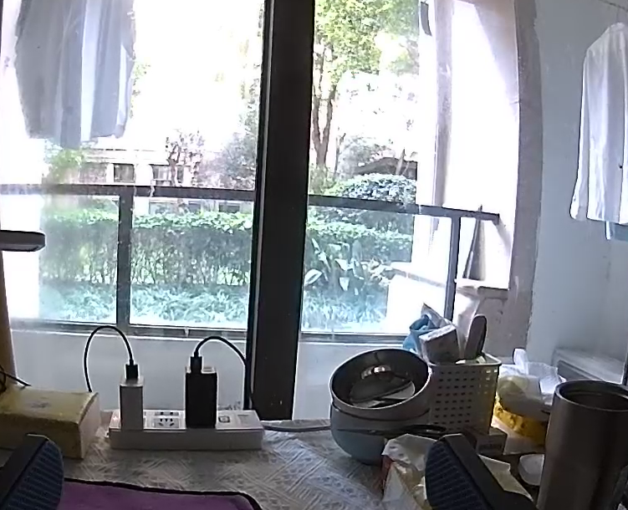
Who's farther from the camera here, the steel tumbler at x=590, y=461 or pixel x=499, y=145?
pixel x=499, y=145
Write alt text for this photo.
A cluttered table by a window with hanging clothes and a view of green hedges and trees.
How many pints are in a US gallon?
8 pints
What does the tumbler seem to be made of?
Stainless steel
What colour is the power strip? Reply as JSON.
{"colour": "white"}
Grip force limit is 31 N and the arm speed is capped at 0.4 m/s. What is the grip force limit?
The grip force limit is 31 N.
